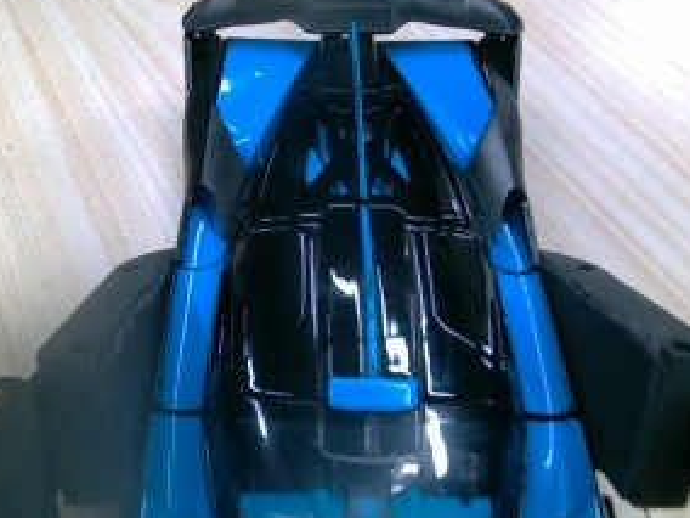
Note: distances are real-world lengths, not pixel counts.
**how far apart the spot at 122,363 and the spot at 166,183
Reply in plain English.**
Straight line: 69mm.

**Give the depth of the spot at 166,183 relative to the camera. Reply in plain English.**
About 124mm.

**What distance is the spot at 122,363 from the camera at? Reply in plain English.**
Estimated at 65mm.

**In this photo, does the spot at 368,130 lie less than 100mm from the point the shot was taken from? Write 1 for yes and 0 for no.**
1

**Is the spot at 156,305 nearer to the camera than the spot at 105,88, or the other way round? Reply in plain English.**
Closer: the spot at 156,305

